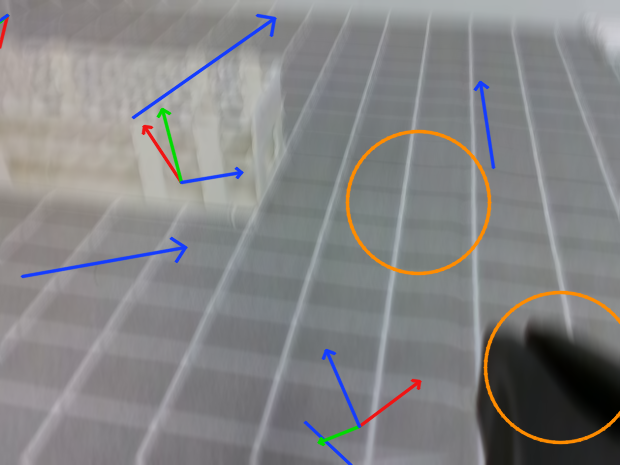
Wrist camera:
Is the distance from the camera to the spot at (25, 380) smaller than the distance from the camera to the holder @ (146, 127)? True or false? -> True.
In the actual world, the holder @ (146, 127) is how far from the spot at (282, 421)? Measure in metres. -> 0.198
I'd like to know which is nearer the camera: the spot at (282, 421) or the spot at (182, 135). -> spot at (282, 421)
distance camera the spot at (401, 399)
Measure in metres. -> 0.277
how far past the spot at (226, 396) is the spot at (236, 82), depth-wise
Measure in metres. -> 0.126
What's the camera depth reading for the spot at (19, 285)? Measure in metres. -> 0.345
